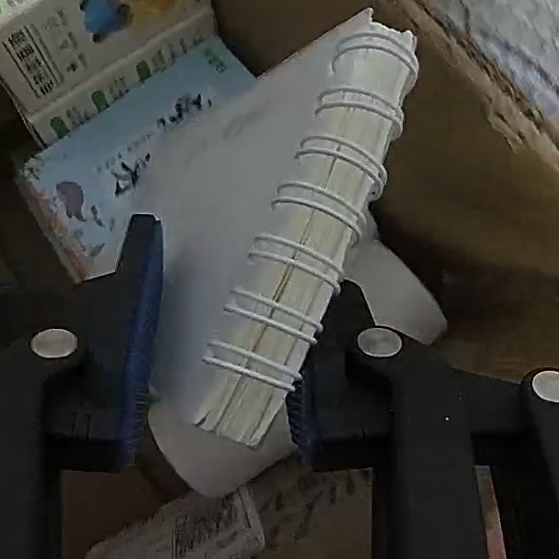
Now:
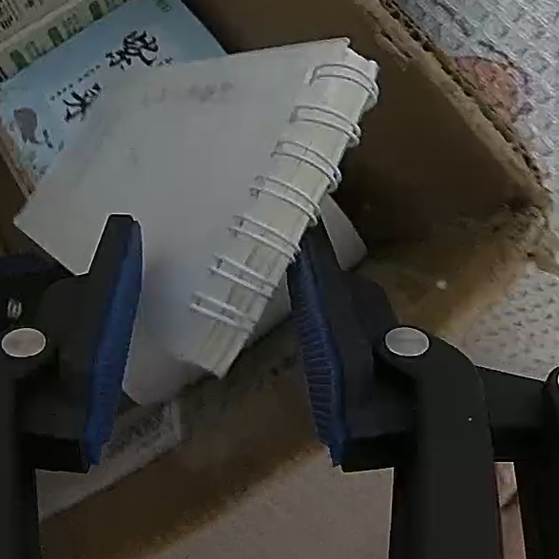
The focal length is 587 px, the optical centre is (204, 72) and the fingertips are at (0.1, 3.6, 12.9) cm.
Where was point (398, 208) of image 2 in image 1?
[487, 283]
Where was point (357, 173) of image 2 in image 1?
[440, 246]
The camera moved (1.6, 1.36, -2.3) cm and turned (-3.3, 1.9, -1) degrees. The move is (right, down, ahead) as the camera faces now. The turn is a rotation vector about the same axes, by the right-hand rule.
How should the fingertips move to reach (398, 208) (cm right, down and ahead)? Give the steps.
In image 1: (487, 283)
Lens distortion: too large to triangulate
Estimated depth ≈ 18.5 cm
Right of the camera ≈ 6.5 cm
Down from the camera ≈ 4.5 cm
From the fingertips = (right, down, depth) - fingertips = (6.5, 4.5, 18.5) - (0.1, 3.6, 12.9) = (6.4, 0.9, 5.6) cm
Would closing now pinch that exact spot? no
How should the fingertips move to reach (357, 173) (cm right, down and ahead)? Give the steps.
In image 1: (440, 246)
Lens distortion: too large to triangulate
Estimated depth ≈ 19.8 cm
Right of the camera ≈ 5.4 cm
Down from the camera ≈ 3.5 cm
From the fingertips = (right, down, depth) - fingertips = (5.4, 3.5, 19.8) - (0.1, 3.6, 12.9) = (5.3, -0.1, 6.9) cm
Would closing now pinch that exact spot? no
